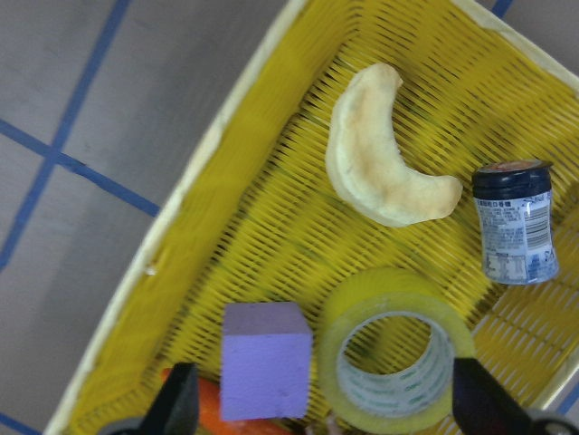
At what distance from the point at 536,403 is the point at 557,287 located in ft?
0.28

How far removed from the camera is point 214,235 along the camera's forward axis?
314 mm

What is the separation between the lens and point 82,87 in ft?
1.02

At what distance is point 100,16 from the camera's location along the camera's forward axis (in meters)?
0.30

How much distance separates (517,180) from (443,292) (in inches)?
4.32

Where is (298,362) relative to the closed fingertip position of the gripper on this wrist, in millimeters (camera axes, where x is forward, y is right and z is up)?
(119, -7, -38)

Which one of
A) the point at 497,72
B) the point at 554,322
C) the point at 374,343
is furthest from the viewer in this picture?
the point at 374,343

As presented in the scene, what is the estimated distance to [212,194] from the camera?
281 millimetres

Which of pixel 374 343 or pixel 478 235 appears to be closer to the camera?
pixel 478 235

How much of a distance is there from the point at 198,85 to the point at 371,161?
0.14 metres

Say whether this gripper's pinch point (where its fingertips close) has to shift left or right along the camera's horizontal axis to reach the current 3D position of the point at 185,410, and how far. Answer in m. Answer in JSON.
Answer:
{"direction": "left", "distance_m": 0.045}

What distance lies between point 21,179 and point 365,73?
0.27 meters

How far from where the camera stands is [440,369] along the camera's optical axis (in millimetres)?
314

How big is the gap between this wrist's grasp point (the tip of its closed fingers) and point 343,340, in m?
0.14

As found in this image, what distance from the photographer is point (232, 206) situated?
314mm

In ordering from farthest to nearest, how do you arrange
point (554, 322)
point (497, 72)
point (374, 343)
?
point (374, 343)
point (554, 322)
point (497, 72)

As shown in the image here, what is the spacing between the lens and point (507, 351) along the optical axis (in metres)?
0.31

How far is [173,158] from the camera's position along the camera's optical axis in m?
0.32

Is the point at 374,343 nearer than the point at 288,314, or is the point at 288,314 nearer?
the point at 288,314

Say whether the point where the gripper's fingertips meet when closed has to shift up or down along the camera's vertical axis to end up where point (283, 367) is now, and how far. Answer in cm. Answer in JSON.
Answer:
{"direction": "down", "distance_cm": 4.1}

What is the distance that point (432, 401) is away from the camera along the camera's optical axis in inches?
11.99

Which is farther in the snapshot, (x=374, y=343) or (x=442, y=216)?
(x=374, y=343)

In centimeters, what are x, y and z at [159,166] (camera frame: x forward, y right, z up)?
(32.3, -10.1, 4.1)

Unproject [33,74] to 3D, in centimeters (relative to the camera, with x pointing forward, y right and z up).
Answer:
(31.0, -19.1, 10.7)

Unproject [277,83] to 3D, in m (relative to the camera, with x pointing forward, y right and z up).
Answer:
(0.268, -0.009, 0.086)

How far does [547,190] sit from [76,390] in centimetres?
33.6

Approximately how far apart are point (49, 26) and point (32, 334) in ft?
0.81
